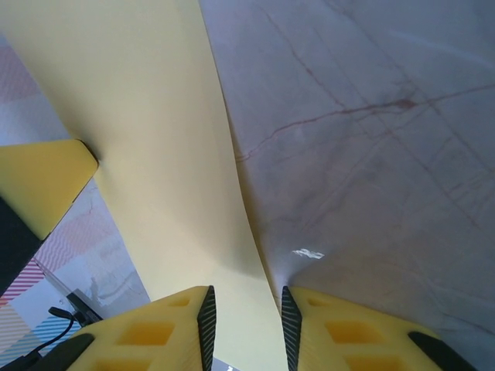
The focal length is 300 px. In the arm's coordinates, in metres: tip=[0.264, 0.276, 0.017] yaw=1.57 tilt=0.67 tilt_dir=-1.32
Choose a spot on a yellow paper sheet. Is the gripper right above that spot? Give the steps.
Yellow paper sheet: at (124, 69)
Where the gripper would land: (264, 282)
Gap right in the picture: about -0.049 m
Gap up in the picture: about 0.060 m
Picture right, in the arm's axes = (cos(yaw), sin(yaw)) = (cos(1.57), sin(1.57)) = (0.001, 1.000)
Picture up, in the arm's axes = (-sin(yaw), cos(yaw)) = (-1.000, 0.001)
Move = gap right * picture right + gap up * picture up = -0.049 * (0.001, 1.000) + 0.060 * (-1.000, 0.001) = (-0.060, -0.049) m
New position = tip + move = (0.264, 0.276) + (-0.060, -0.049) = (0.204, 0.227) m
Distance to move = sqrt((-0.060)^2 + (-0.049)^2) = 0.077 m
Lined up (within 0.02 m)? 0.077 >= 0.02, so no
